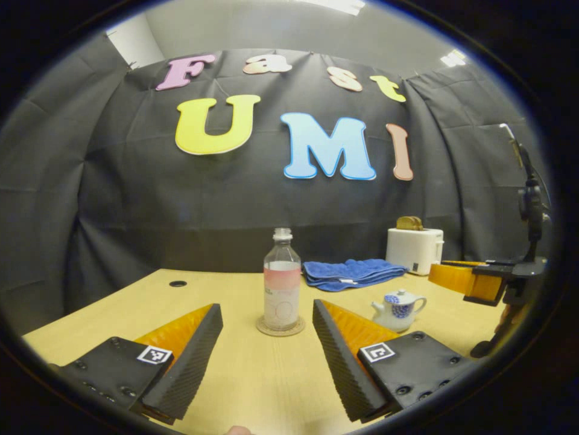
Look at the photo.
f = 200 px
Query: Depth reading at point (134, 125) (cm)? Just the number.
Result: 58.4
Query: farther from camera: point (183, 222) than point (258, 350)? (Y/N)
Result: Y
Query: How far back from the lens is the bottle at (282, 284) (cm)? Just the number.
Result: 30.6
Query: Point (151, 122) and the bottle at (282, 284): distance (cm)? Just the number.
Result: 90.5
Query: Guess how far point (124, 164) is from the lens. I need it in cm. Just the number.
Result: 57.2
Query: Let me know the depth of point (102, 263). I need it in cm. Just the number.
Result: 52.6
